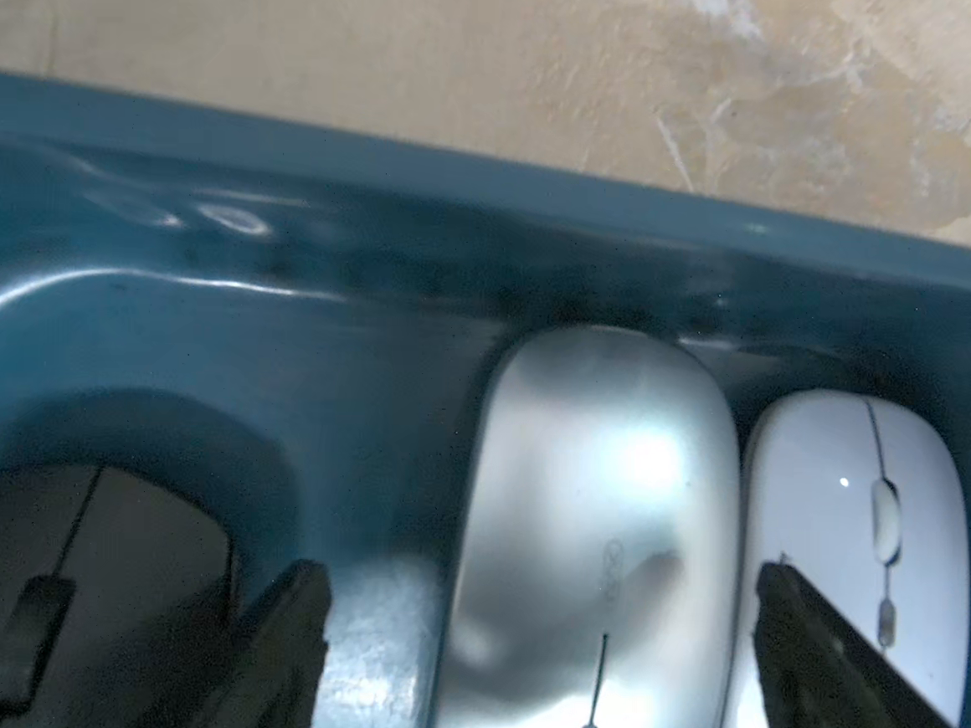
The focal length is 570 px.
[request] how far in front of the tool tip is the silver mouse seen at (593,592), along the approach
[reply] 0.6 centimeters or so.
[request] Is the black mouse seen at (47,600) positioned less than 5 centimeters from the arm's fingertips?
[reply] No.
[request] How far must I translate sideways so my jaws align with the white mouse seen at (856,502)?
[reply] 6.5 centimeters right to line up with the white mouse seen at (856,502).
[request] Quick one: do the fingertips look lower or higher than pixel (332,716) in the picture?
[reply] In the picture, the fingertips appear higher than pixel (332,716).
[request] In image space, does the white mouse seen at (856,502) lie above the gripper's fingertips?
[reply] Yes.
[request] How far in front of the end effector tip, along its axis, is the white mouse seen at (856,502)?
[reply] Approximately 2.5 centimeters.
